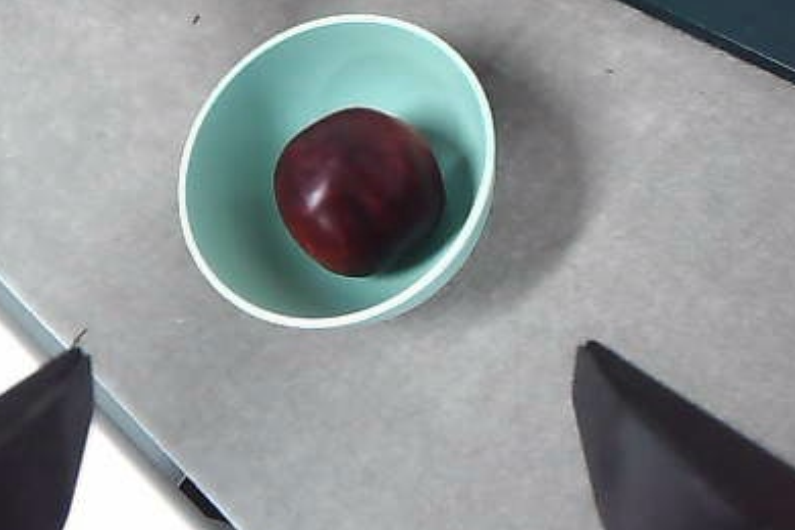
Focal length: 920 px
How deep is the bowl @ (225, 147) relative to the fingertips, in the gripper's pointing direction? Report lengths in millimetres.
223 millimetres

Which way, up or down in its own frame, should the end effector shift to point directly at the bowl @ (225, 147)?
down

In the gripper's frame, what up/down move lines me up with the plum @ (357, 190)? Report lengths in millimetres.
54 millimetres down

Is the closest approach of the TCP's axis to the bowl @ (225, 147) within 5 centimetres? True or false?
false

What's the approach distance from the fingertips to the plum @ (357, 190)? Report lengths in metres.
0.186 metres

